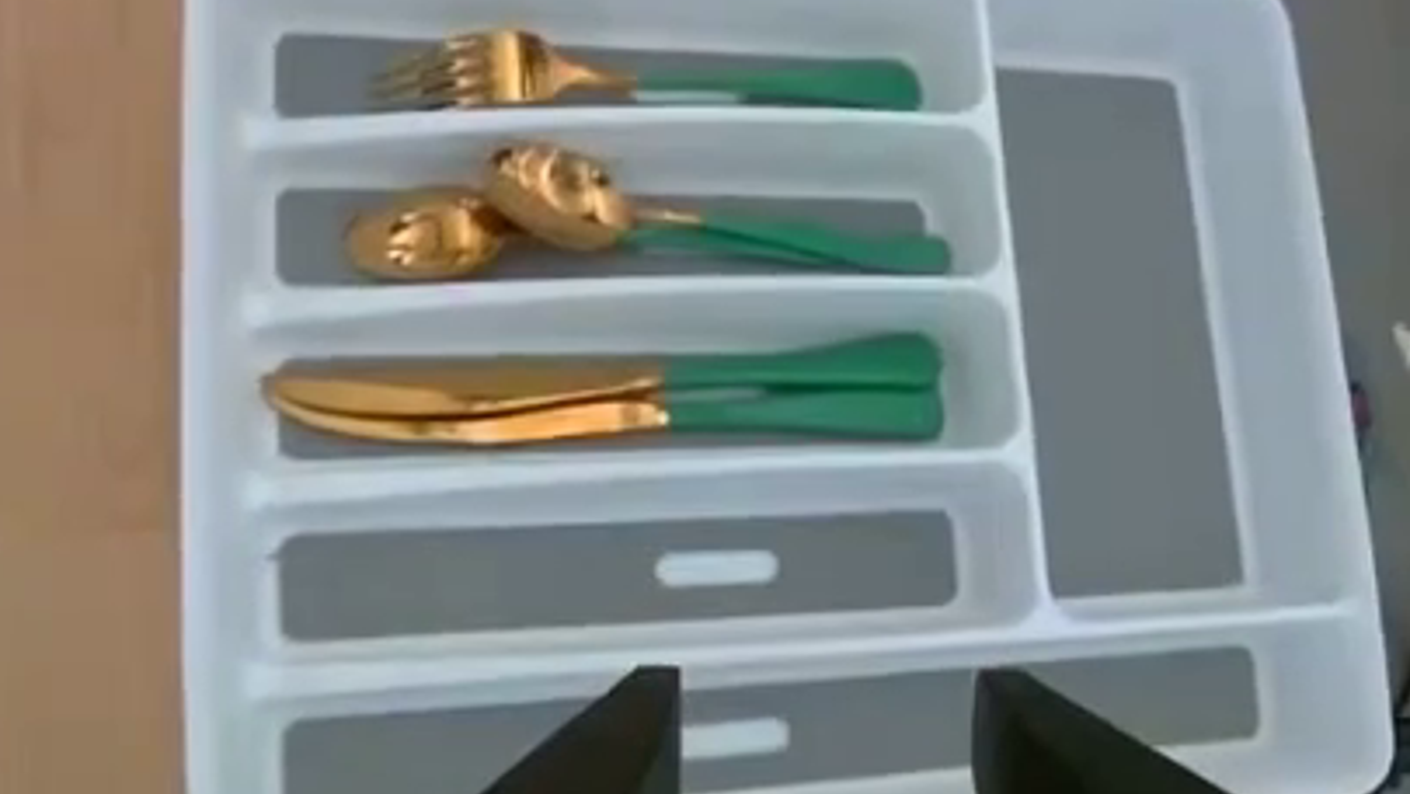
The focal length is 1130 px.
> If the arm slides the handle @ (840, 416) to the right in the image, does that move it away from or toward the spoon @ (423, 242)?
away from
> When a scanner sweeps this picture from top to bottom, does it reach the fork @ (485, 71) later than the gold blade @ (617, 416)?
no
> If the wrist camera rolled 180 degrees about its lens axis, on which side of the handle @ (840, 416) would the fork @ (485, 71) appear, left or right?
right
